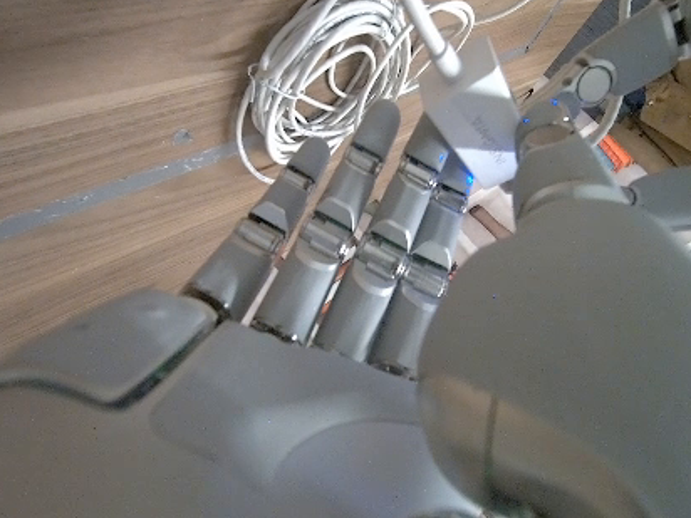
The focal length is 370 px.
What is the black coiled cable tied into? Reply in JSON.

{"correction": "The coiled cable is white, not black", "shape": "a looped bundle"}

How far away from the viewer does the coil at (337,52) sit? (in meters) Number only.

0.291

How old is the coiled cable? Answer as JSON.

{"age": null, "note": "can't tell from the photo"}

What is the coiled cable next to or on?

On a wood-grain surface

